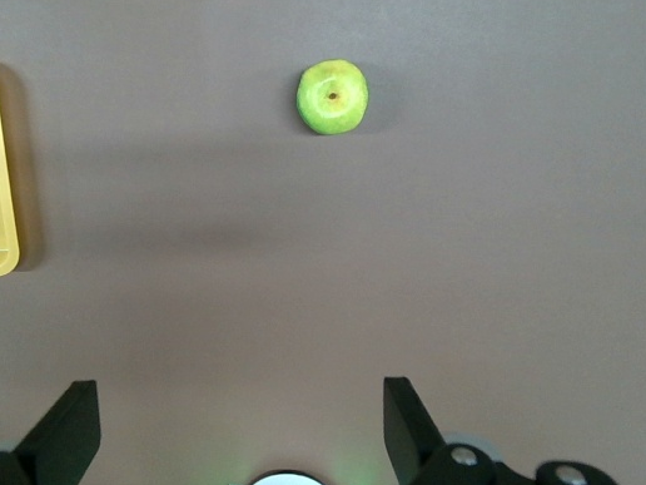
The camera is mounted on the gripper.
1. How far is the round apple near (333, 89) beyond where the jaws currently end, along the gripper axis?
34.2 centimetres or so.
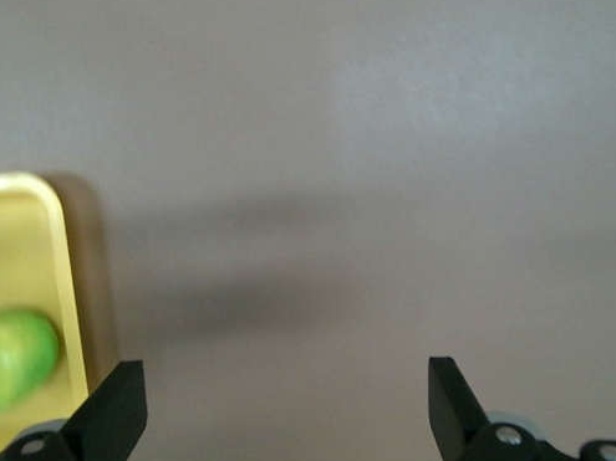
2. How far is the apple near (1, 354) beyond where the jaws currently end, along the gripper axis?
21.2 centimetres or so.
